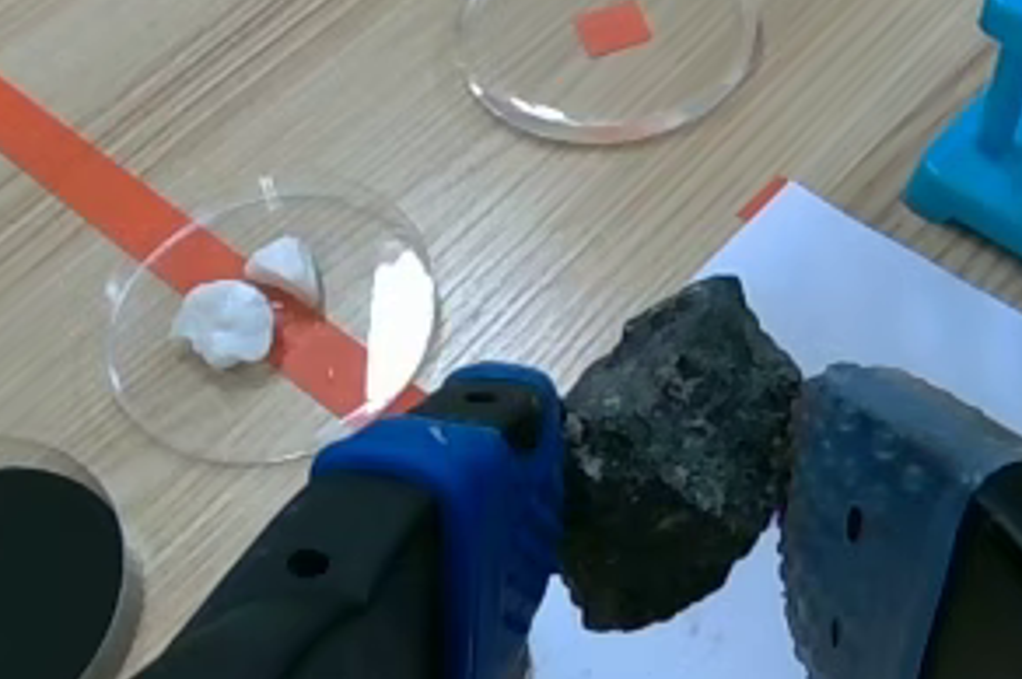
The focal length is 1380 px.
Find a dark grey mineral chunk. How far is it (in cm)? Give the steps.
Position in the image: (684, 418)
Opposite edges: (570, 450), (787, 457)
Size in the image = sqrt((787 - 570)^2 + (457 - 450)^2) = 217 px
Real size: about 2.3 cm
Distance from the camera = focal length * real size / size in the image = 1380 * 2.3 / 217 = 14.6 cm
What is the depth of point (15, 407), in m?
0.352
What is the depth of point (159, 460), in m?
0.339
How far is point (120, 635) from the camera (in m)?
0.311
